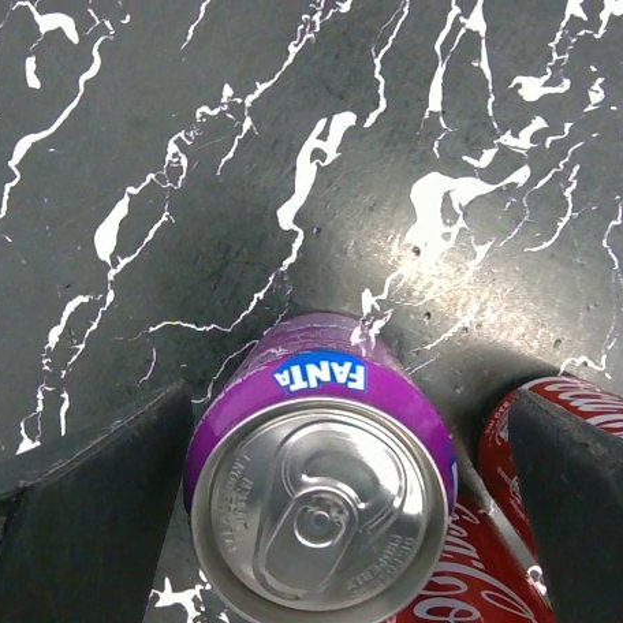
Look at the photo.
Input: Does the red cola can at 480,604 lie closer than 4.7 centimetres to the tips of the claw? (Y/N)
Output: N
